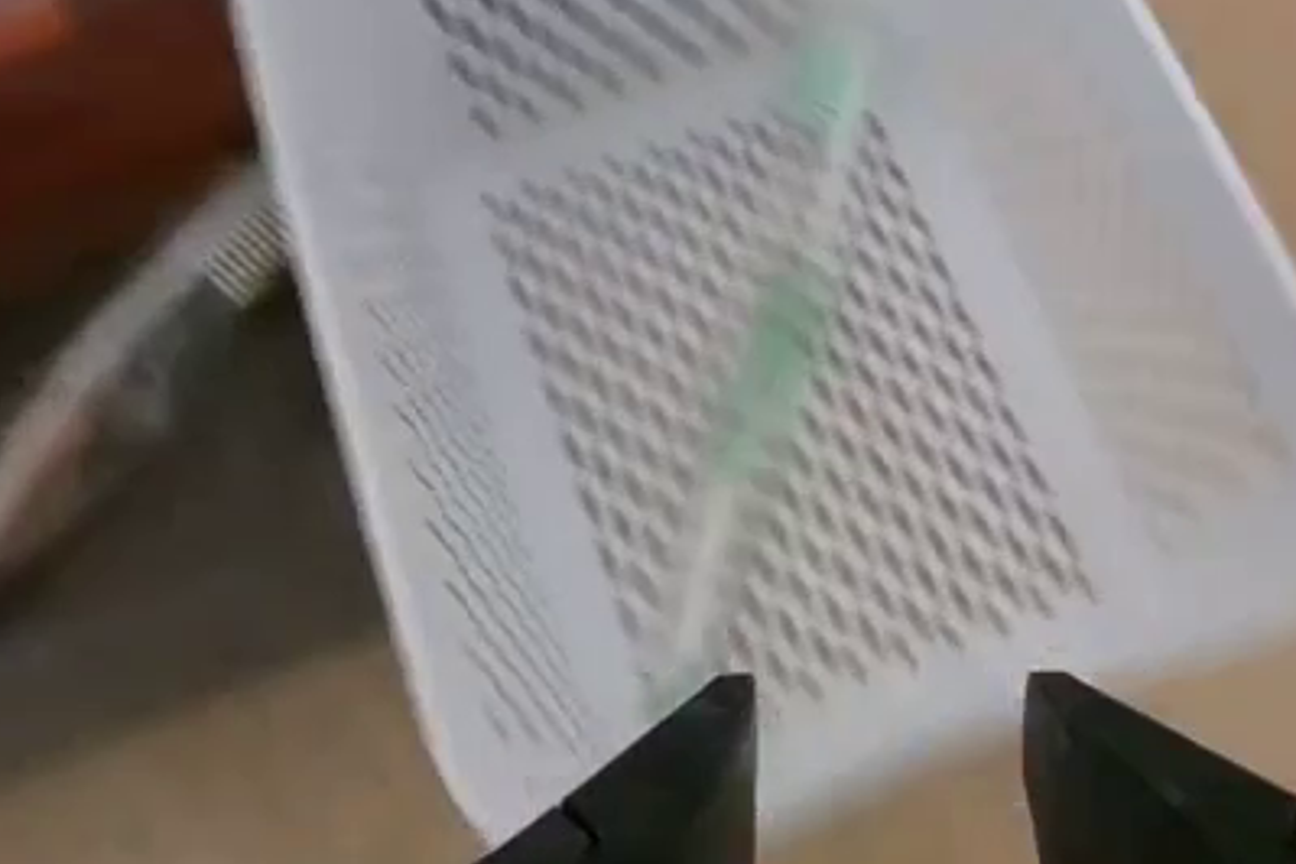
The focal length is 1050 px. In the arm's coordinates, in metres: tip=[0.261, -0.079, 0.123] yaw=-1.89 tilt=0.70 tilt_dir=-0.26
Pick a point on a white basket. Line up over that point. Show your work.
White basket: at (1086, 479)
Spot straight below the gripper: (862, 810)
Gap right in the picture ≈ 0.051 m
Gap up in the picture ≈ 0.072 m
Picture right, in the arm's axes = (cos(yaw), sin(yaw)) = (cos(-1.89), sin(-1.89)) = (-0.314, -0.949)
Picture up, in the arm's axes = (-sin(yaw), cos(yaw)) = (0.949, -0.314)
Move = gap right * picture right + gap up * picture up = 0.051 * (-0.314, -0.949) + 0.072 * (0.949, -0.314) = (0.052, -0.071) m
Target = tip + move = (0.261, -0.079) + (0.052, -0.071) = (0.313, -0.150) m
Length of the move = sqrt(0.052^2 + (-0.071)^2) = 0.088 m
Lined up already (within 0.02 m)? 0.088 >= 0.02, so no
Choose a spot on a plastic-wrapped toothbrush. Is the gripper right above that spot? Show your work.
Plastic-wrapped toothbrush: at (826, 95)
Spot straight below the gripper: (862, 810)
Gap right in the picture ≈ -0.005 m
Gap up in the picture ≈ 0.175 m
Picture right, in the arm's axes = (cos(yaw), sin(yaw)) = (cos(-1.89), sin(-1.89)) = (-0.314, -0.949)
Picture up, in the arm's axes = (-sin(yaw), cos(yaw)) = (0.949, -0.314)
Move = gap right * picture right + gap up * picture up = -0.005 * (-0.314, -0.949) + 0.175 * (0.949, -0.314) = (0.168, -0.050) m
Target = tip + move = (0.261, -0.079) + (0.168, -0.050) = (0.429, -0.129) m
Length of the move = sqrt(0.168^2 + (-0.050)^2) = 0.175 m
Lined up (within 0.02 m)? 0.175 >= 0.02, so no
